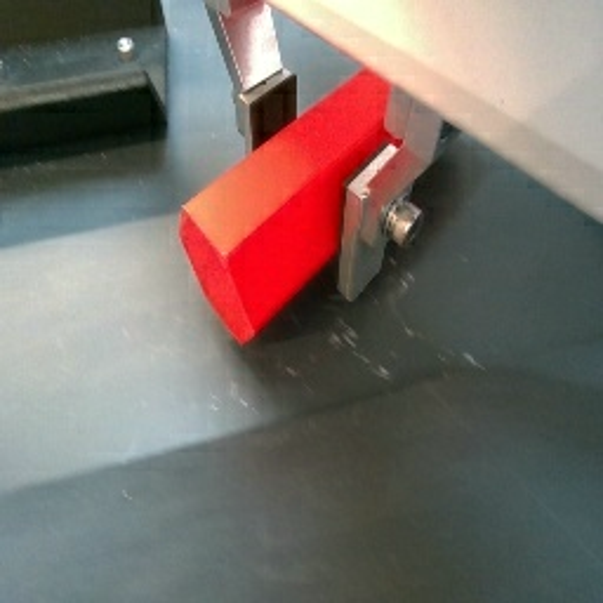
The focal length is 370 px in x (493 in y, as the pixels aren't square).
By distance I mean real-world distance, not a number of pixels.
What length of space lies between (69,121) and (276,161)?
0.12 metres

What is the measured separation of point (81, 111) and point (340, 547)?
18.1 centimetres

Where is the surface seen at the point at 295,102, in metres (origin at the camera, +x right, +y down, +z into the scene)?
(0.000, -0.063, 0.156)

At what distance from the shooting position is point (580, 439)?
88 mm

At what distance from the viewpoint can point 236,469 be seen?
0.328ft

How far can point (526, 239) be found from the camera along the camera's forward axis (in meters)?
0.17

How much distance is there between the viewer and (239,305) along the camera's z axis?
0.377 ft

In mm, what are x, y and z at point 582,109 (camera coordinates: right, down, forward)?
(45, -22, 57)

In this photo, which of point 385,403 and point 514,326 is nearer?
point 385,403

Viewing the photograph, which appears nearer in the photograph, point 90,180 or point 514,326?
point 514,326

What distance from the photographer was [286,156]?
0.402 feet

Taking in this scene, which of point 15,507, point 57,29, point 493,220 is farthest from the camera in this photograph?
point 57,29

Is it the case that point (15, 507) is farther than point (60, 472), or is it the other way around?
point (60, 472)

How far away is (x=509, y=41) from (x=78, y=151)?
8.09 inches

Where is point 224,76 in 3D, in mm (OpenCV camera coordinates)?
(-43, -104, 225)

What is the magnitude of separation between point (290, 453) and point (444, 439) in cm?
4.1

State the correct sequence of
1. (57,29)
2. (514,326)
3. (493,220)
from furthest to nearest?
(57,29), (493,220), (514,326)

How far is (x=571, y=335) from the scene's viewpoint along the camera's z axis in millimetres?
143

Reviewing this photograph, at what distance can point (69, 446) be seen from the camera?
0.13 metres

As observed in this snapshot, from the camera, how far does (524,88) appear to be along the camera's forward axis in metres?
0.06

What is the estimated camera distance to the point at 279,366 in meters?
0.14

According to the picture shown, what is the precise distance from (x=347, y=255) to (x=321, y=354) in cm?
3.2

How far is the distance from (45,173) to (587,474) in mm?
235
